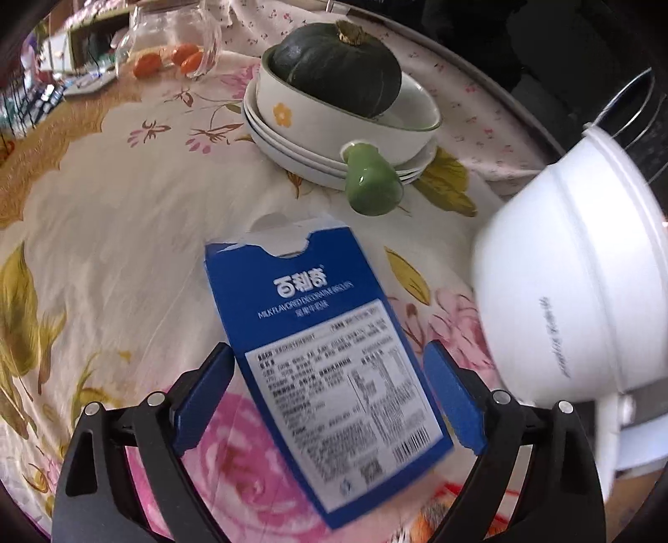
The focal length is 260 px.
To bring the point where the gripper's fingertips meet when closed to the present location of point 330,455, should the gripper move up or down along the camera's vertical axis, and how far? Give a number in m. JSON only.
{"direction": "down", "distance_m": 0.050}

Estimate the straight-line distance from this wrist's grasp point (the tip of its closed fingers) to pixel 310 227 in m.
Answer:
0.07

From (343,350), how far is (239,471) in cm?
9.1

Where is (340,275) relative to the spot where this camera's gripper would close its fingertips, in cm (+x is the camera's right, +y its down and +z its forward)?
(0.7, -3.5, 1.0)

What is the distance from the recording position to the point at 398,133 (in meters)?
0.14

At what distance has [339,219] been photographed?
0.19 metres

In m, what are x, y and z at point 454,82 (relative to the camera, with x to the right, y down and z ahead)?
(0.152, -0.233, 0.216)

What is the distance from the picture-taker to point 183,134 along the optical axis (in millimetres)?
177

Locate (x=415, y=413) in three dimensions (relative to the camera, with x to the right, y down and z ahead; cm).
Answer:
(4.8, 7.6, 12.2)

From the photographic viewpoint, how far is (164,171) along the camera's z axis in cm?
15.9

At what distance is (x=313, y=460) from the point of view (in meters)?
0.10

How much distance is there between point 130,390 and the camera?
10.1cm

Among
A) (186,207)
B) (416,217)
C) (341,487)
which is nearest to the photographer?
(341,487)

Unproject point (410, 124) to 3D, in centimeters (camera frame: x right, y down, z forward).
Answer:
(6.8, -12.6, 17.9)

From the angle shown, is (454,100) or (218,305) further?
(454,100)

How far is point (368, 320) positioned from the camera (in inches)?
5.34

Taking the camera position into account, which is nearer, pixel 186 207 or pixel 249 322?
pixel 249 322

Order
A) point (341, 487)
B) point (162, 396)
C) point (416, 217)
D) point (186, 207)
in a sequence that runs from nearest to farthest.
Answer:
1. point (162, 396)
2. point (341, 487)
3. point (186, 207)
4. point (416, 217)

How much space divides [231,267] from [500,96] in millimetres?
331

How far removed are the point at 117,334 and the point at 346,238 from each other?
6.01 inches

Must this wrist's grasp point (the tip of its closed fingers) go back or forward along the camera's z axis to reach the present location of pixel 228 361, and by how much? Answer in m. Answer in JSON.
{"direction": "back", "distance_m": 0.025}

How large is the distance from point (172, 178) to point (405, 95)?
20.9 centimetres

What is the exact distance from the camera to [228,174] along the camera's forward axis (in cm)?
17.4

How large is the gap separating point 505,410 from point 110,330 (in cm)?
19.3

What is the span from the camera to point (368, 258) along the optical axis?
18.3 cm

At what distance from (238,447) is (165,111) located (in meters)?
0.29
